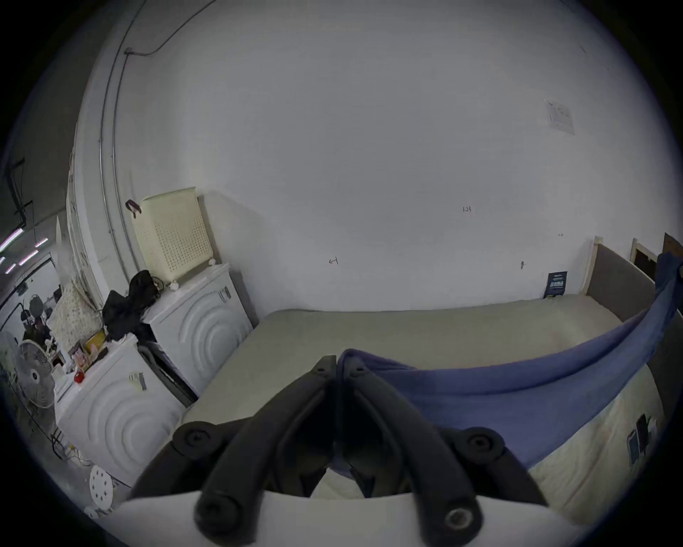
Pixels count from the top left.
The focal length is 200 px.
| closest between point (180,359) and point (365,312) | point (180,359) |
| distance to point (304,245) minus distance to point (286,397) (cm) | 92.7 |
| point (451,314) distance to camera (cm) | 84.7 |
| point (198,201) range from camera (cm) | 103.0 |
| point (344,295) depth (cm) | 105.9 |
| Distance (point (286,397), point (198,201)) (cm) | 141.6 |
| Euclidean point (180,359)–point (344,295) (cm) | 87.3 |
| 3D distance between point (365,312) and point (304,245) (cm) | 45.6 |
